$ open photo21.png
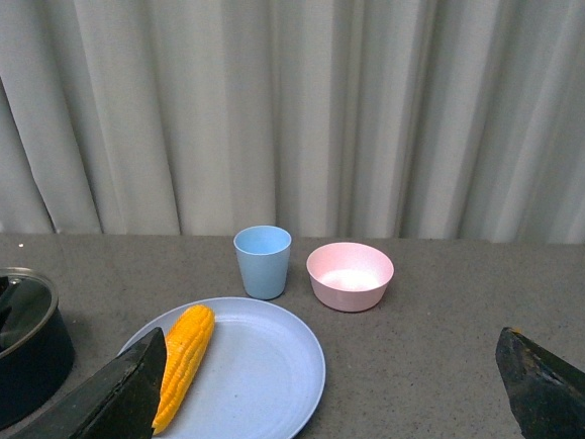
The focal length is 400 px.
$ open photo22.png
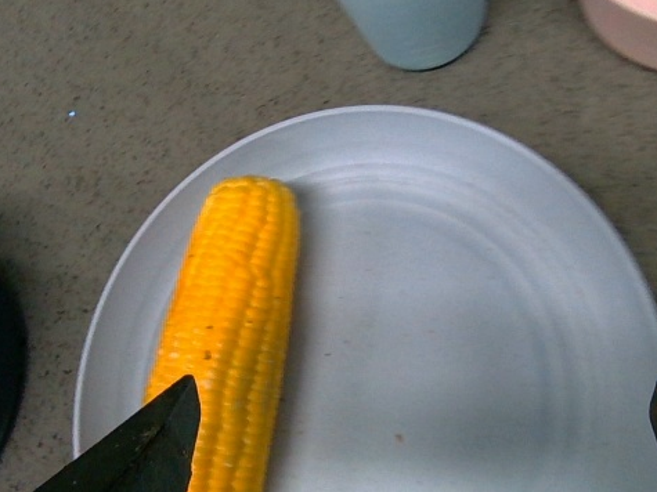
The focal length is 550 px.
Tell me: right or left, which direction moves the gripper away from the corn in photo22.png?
Right
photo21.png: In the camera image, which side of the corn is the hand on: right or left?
Right
